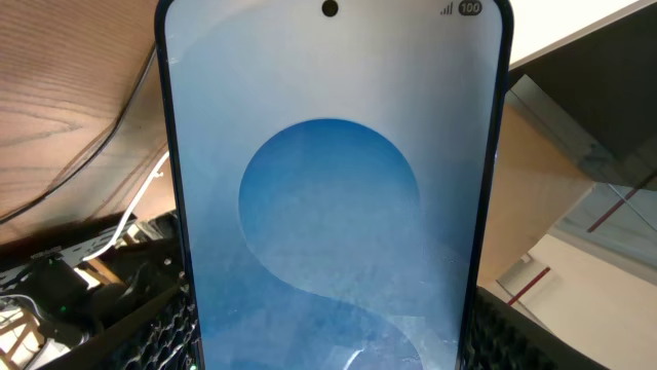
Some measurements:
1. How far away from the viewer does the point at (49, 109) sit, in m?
It's about 0.30 metres away.
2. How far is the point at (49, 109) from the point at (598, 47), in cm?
Around 81 centimetres.
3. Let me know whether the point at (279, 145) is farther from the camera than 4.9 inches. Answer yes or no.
No
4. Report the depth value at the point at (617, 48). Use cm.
Its depth is about 56 centimetres.
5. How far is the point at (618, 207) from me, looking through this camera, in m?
Estimated at 2.61 metres.
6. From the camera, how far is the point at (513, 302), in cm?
It's 271 centimetres away.
